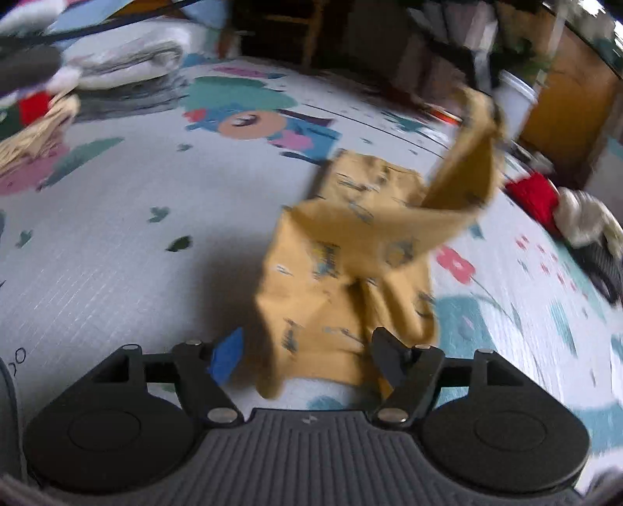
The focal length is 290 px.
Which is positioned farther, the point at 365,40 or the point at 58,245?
the point at 365,40

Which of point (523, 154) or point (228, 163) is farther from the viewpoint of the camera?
point (523, 154)

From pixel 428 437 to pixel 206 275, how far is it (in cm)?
19.9

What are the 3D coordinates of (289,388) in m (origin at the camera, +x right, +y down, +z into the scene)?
(-0.011, 0.078, 0.171)

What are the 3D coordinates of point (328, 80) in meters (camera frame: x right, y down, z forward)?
(0.078, -0.672, 0.909)

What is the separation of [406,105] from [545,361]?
39.94 inches

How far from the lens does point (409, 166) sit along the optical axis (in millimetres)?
482

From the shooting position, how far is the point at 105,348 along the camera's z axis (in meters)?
0.152

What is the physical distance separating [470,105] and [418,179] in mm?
227

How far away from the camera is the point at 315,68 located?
98.1 cm

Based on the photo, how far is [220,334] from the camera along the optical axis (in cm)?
18.6

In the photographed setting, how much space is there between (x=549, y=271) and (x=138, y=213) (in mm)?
613

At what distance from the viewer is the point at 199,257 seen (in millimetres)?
228

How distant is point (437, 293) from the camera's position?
0.267 m

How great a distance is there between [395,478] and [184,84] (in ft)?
2.002

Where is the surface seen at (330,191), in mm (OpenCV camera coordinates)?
(27, -82, 319)

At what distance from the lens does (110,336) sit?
0.159m

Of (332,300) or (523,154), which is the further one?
(523,154)

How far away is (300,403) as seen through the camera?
0.543ft

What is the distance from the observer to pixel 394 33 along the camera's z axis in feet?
3.256

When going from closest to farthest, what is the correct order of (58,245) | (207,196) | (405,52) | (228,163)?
1. (58,245)
2. (207,196)
3. (228,163)
4. (405,52)

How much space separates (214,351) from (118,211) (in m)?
0.228

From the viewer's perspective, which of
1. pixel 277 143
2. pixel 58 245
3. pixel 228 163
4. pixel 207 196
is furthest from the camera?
pixel 277 143
